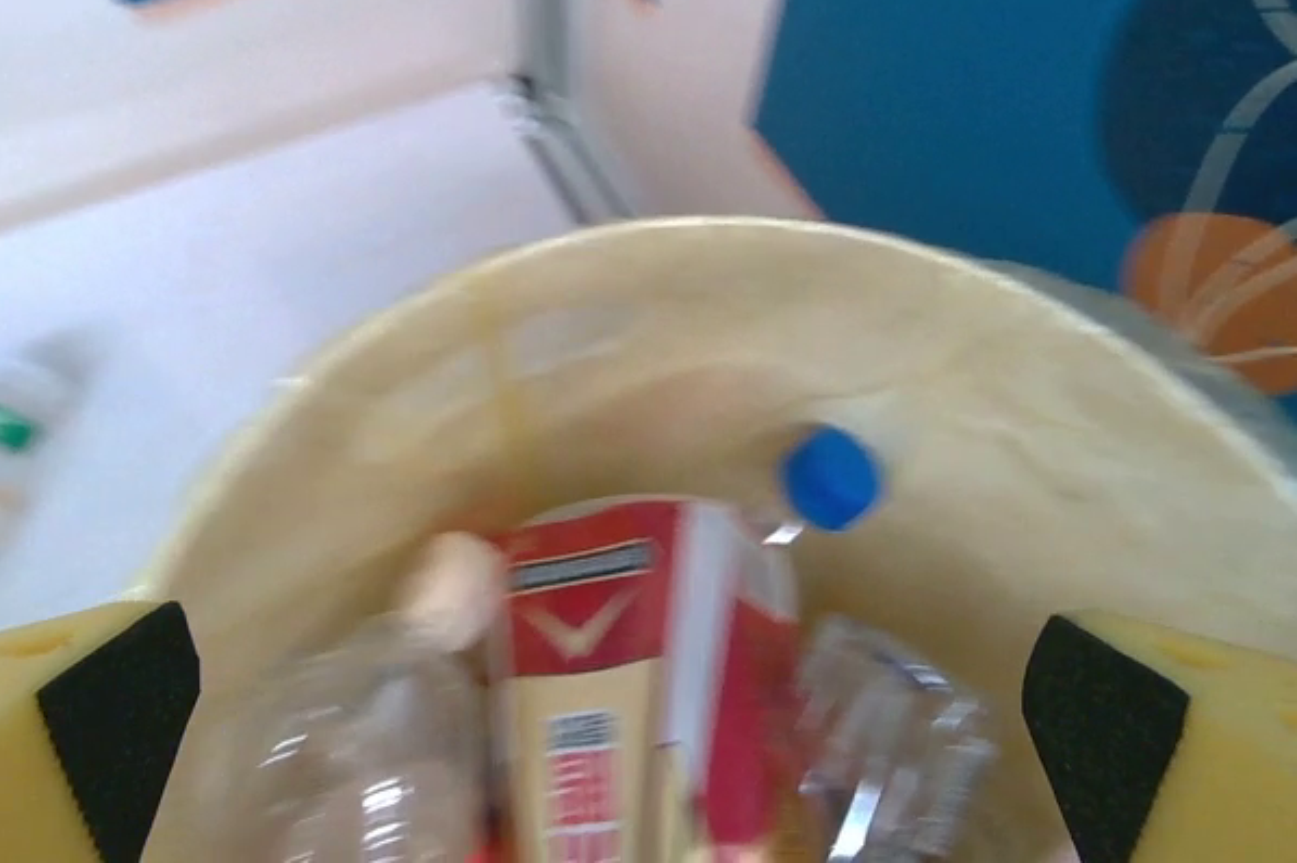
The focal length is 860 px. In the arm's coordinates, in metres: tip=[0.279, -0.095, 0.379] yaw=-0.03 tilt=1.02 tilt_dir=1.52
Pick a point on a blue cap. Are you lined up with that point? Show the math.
Blue cap: at (829, 475)
Going straight down, the gripper lands at: (588, 747)
Error right in the picture ≈ 0.075 m
Error up in the picture ≈ 0.085 m
Picture right, in the arm's axes = (cos(yaw), sin(yaw)) = (cos(-0.03), sin(-0.03)) = (1.000, -0.030)
Picture up, in the arm's axes = (-sin(yaw), cos(yaw)) = (0.030, 1.000)
Move = error right * picture right + error up * picture up = 0.075 * (1.000, -0.030) + 0.085 * (0.030, 1.000) = (0.078, 0.083) m
Target = tip + move = (0.279, -0.095) + (0.078, 0.083) = (0.357, -0.012) m
Length of the move = sqrt(0.078^2 + 0.083^2) = 0.114 m
Lined up (within 0.02 m)? 0.114 >= 0.02, so no
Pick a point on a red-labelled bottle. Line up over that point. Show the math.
Red-labelled bottle: at (614, 690)
Going straight down, the gripper lands at: (588, 747)
Error right in the picture ≈ 0.006 m
Error up in the picture ≈ 0.011 m
Picture right, in the arm's axes = (cos(yaw), sin(yaw)) = (cos(-0.03), sin(-0.03)) = (1.000, -0.030)
Picture up, in the arm's axes = (-sin(yaw), cos(yaw)) = (0.030, 1.000)
Move = error right * picture right + error up * picture up = 0.006 * (1.000, -0.030) + 0.011 * (0.030, 1.000) = (0.006, 0.011) m
Target = tip + move = (0.279, -0.095) + (0.006, 0.011) = (0.285, -0.084) m
Length of the move = sqrt(0.006^2 + 0.011^2) = 0.013 m
Lined up before moving (within 0.02 m)? 0.013 < 0.02, so yes
